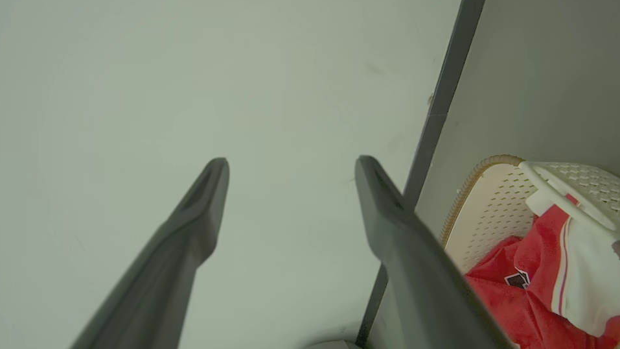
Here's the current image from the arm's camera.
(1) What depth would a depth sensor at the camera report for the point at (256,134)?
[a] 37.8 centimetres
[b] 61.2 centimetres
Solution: [b] 61.2 centimetres
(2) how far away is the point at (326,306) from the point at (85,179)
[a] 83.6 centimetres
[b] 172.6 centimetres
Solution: [a] 83.6 centimetres
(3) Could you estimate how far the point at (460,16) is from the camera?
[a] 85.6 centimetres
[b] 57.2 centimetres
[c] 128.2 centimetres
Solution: [b] 57.2 centimetres
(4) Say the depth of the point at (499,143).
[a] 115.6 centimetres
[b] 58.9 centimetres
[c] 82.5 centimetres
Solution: [b] 58.9 centimetres
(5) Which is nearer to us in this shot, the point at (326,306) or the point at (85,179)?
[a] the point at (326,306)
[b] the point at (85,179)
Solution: [b] the point at (85,179)
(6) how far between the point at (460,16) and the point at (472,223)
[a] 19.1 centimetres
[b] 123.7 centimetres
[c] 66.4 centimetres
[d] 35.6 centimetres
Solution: [d] 35.6 centimetres
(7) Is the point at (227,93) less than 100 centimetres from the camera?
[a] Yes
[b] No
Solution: [a] Yes
